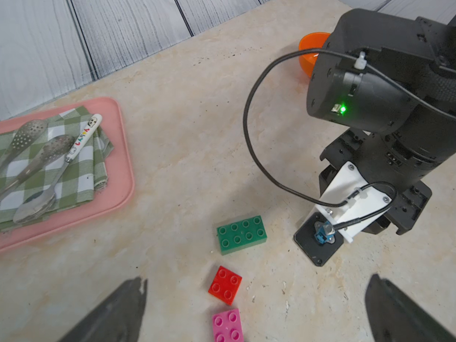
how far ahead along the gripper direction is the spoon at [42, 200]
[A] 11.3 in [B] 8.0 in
B
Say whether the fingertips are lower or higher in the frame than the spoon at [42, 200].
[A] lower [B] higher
A
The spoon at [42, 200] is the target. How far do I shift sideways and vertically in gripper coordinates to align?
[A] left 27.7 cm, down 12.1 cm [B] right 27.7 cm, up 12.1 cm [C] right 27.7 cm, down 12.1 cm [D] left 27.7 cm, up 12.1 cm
A
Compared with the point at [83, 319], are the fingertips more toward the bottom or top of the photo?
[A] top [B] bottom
A
